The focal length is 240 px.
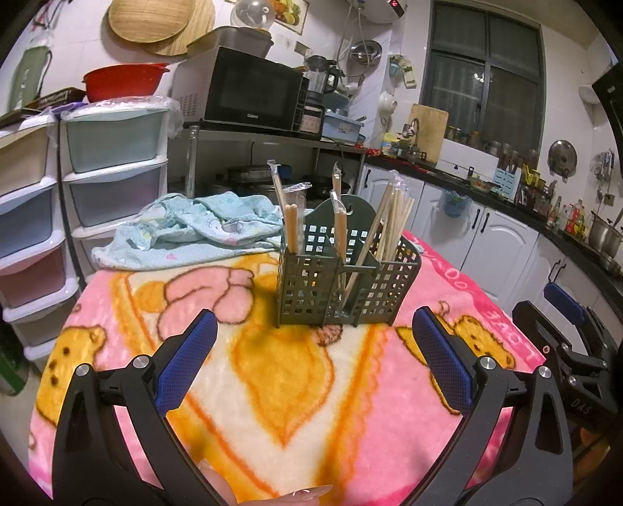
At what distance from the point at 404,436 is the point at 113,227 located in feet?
2.537

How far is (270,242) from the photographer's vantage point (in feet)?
1.547

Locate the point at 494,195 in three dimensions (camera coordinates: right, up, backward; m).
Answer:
(1.283, 0.368, -1.293)

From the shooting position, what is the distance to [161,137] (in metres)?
0.563

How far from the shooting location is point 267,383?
21.8 cm

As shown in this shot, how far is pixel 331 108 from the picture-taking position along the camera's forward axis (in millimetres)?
1297

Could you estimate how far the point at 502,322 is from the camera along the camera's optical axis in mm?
365

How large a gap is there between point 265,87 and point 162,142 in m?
0.397

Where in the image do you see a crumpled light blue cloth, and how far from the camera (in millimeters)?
(194, 229), 422 millimeters

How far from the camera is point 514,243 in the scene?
3.460ft

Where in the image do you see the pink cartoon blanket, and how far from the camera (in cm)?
[280,373], 23.3 cm

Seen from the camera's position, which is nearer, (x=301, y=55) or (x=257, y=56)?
(x=257, y=56)

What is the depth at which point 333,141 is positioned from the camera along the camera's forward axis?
1158 millimetres

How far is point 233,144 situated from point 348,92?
84.8 centimetres

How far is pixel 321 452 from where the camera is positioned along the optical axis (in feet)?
0.515

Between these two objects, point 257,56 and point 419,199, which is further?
point 419,199

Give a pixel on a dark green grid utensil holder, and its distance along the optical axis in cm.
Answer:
(342, 284), 29.1 cm

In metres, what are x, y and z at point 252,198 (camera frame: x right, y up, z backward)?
(-0.144, 0.123, -0.574)

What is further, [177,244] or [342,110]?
[342,110]

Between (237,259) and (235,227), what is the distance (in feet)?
0.269
